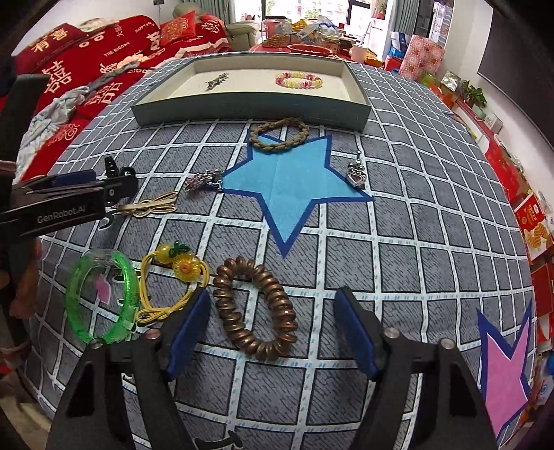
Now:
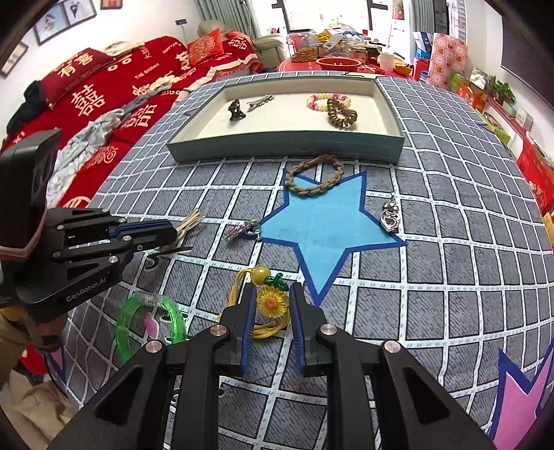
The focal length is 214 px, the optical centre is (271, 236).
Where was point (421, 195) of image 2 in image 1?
[386, 160]
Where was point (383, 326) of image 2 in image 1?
[357, 277]
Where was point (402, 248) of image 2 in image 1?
[370, 202]
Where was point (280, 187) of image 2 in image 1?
[244, 144]
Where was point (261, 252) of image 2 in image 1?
[222, 203]
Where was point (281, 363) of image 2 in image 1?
[248, 320]
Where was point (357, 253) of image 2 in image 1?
[323, 204]
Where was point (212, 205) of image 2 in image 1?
[172, 161]
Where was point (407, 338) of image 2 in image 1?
[383, 290]
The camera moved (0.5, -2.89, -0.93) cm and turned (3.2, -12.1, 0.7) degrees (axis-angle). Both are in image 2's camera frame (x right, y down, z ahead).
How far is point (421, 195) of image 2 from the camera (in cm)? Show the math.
Match in image 1: (386, 160)
Lens distortion: too large to triangulate
Depth ≈ 16.6 cm
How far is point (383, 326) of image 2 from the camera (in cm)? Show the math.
Match in image 1: (357, 277)
Lens distortion: too large to triangulate
Depth ≈ 12.0 cm
